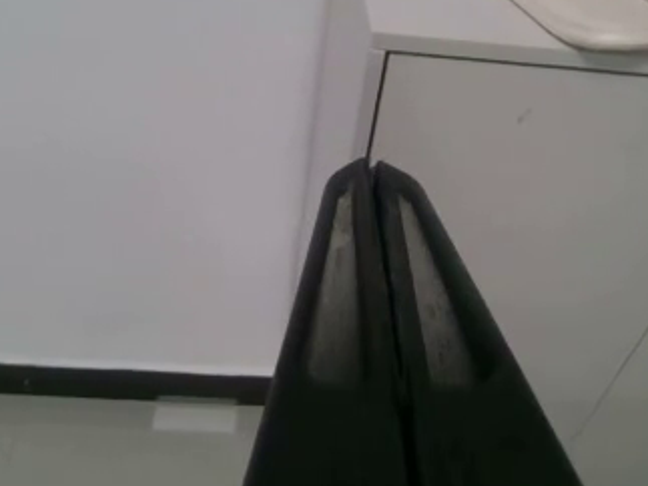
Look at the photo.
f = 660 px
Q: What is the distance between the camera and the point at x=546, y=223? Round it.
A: Approximately 0.47 m.
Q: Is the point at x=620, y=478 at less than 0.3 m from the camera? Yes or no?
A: No
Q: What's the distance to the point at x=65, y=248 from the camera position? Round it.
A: Roughly 0.86 m.
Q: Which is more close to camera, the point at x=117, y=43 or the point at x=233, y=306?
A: the point at x=117, y=43
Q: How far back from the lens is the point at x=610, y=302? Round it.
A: About 0.54 m from the camera.
